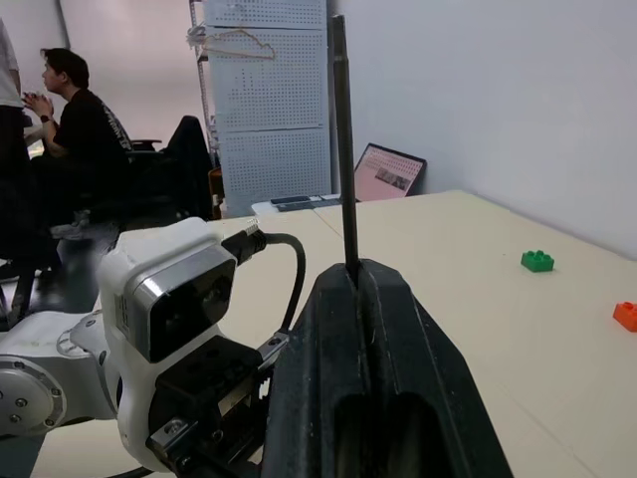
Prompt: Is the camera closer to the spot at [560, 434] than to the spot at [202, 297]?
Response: No

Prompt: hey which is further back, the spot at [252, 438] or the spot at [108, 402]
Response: Probably the spot at [108, 402].

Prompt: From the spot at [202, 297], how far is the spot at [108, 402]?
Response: Just about 4.3 in.

